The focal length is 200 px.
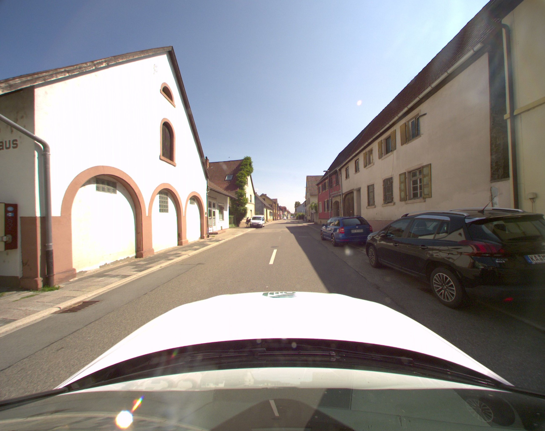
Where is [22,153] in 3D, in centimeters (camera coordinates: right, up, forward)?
(-585, 137, 471)

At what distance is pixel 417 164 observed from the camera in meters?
9.15

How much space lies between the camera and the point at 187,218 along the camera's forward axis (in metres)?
12.8

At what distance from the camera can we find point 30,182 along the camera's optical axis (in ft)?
15.2

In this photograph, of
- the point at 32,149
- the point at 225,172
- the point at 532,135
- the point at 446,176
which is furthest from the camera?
the point at 225,172

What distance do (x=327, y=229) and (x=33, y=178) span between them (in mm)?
10641

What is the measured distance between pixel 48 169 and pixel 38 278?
97.3 inches

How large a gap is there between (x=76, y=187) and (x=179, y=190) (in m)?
5.80

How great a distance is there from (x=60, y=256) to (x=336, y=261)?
24.6 ft

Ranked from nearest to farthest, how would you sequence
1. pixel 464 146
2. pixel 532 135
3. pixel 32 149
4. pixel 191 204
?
pixel 32 149 → pixel 532 135 → pixel 464 146 → pixel 191 204

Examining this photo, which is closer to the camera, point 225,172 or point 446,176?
point 446,176

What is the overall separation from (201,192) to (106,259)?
8.38 meters

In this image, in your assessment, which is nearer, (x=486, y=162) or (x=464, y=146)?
(x=486, y=162)

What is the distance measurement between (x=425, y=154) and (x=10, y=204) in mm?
13110

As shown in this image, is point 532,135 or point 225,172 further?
point 225,172

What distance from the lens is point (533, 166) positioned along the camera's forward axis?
4976 mm

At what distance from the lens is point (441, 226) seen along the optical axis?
3614 millimetres

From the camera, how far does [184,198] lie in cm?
1200

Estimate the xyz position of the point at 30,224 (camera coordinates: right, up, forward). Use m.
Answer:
(-5.62, -0.23, 4.67)

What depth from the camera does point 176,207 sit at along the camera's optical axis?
11.4m

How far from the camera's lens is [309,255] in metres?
7.70

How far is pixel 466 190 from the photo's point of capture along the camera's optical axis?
6830 millimetres

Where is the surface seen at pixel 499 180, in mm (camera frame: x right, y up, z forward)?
(6318, 951, 5763)
